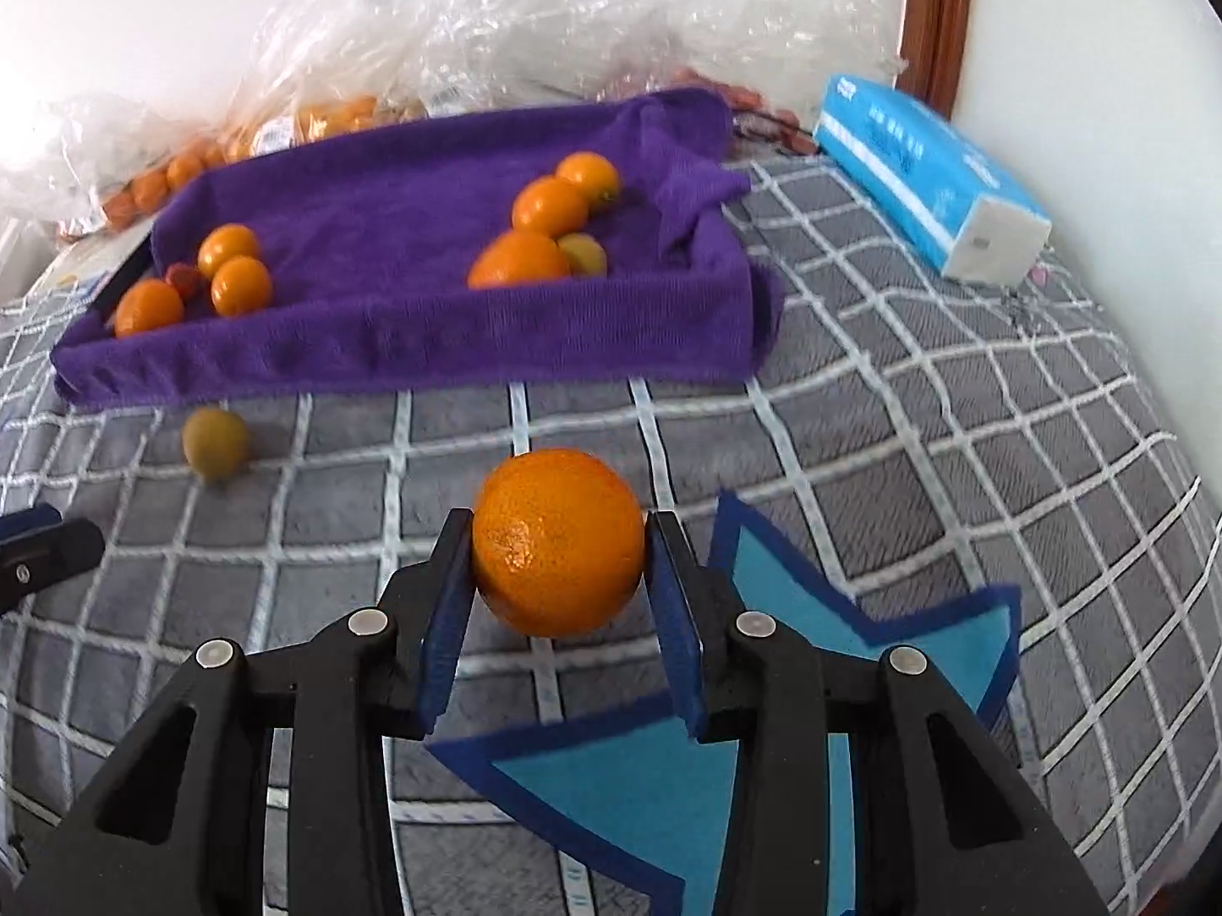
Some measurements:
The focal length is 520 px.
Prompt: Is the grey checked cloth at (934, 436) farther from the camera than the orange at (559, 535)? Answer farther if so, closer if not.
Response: Farther

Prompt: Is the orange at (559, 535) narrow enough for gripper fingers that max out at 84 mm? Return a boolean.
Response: True

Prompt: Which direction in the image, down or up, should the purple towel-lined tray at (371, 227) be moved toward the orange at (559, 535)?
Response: Down

